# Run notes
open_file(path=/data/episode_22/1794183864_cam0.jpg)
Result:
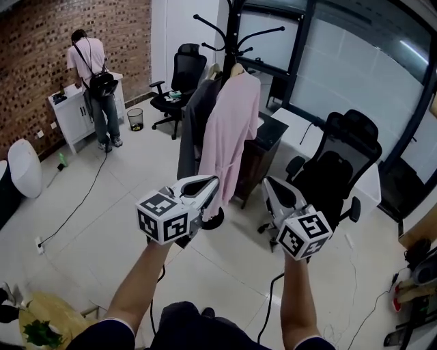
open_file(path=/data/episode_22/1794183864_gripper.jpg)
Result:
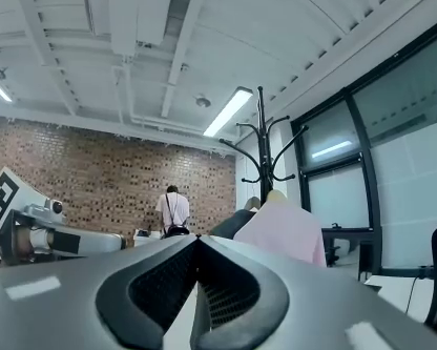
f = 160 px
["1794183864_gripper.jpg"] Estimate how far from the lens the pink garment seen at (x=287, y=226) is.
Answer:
53 cm
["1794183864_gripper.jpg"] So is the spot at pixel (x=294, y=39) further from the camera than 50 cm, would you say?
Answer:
yep
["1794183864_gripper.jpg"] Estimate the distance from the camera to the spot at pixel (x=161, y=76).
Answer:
187 cm
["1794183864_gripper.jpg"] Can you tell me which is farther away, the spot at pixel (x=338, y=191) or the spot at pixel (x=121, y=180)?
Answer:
the spot at pixel (x=121, y=180)
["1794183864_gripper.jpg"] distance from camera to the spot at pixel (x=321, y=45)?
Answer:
132 cm
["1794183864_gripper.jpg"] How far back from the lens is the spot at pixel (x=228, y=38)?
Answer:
135 cm
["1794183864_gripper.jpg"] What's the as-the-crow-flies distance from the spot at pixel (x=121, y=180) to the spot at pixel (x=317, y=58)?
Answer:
339 cm
